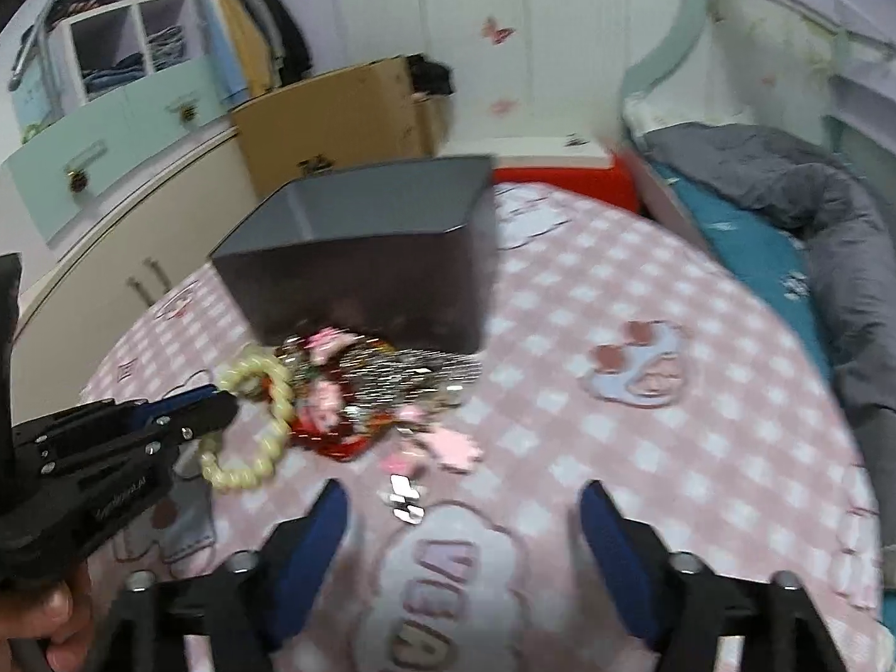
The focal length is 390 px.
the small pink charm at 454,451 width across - 1.5 cm
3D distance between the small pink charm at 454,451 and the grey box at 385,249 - 8.6 cm
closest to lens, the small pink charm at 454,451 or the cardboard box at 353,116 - the small pink charm
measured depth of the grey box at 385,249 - 14.9 cm
